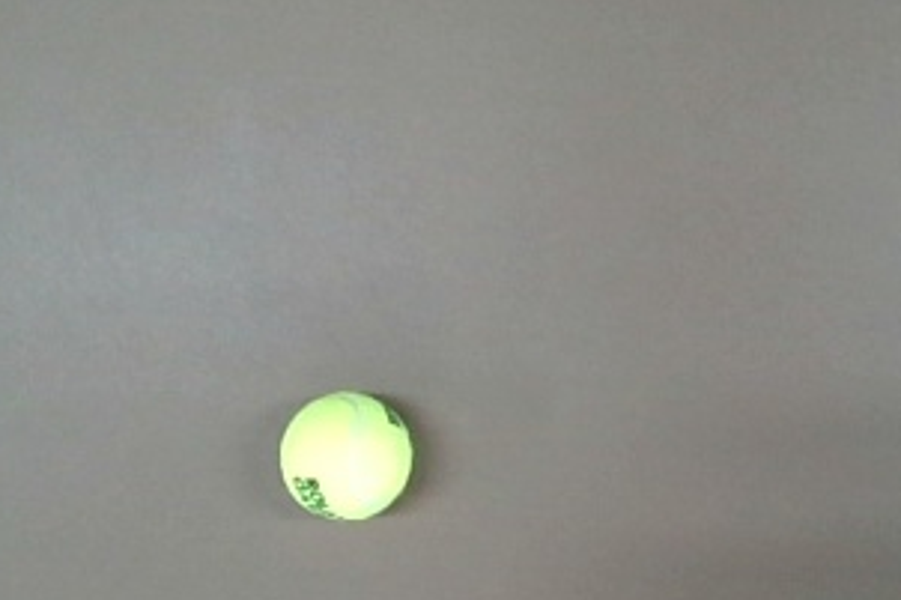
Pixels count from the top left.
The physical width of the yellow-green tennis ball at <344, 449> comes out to 6.6 cm.
